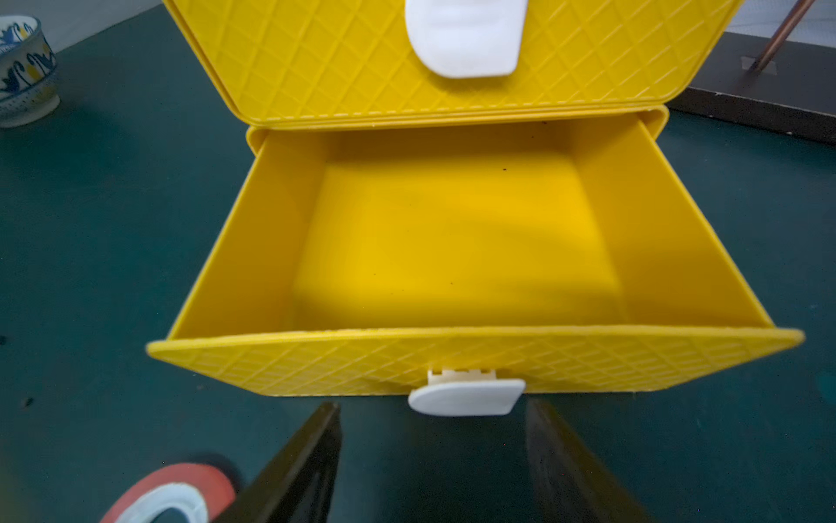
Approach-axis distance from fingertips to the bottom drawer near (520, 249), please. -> approx. 99 mm
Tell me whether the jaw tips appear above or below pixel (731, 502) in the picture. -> above
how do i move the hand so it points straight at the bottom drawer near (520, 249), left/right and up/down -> 57 mm to the right / 12 mm up
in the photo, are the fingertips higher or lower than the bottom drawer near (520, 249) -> lower
